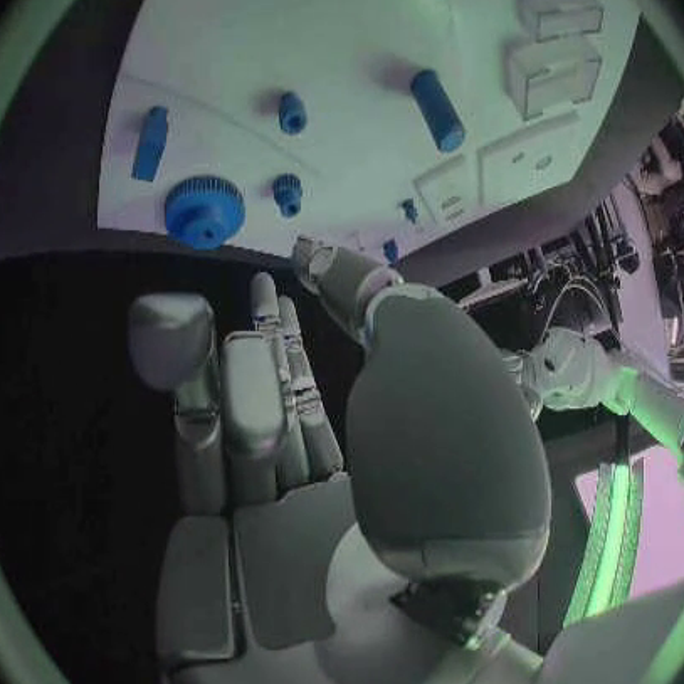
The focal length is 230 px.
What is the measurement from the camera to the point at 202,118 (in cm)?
8.2

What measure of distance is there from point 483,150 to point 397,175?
0.275ft

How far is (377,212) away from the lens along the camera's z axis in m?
0.23

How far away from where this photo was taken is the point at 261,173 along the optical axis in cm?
13.7

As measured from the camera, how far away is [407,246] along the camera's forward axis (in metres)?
0.33

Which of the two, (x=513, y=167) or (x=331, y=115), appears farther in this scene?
(x=513, y=167)

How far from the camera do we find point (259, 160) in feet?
0.41

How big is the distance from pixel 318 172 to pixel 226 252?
12.4 cm

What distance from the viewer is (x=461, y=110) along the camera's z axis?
114mm

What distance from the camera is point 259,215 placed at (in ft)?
0.59

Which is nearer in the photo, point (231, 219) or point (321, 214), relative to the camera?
point (231, 219)

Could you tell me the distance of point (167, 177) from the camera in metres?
0.10

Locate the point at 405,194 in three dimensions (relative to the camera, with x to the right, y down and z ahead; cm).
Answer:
(6.4, -12.0, 20.7)

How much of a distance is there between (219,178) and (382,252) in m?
0.25

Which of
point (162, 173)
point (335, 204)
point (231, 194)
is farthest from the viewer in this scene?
point (335, 204)

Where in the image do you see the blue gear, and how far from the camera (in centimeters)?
(205, 212), 13.0 centimeters

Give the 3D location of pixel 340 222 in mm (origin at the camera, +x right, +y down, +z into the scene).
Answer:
(-2, -101, 230)
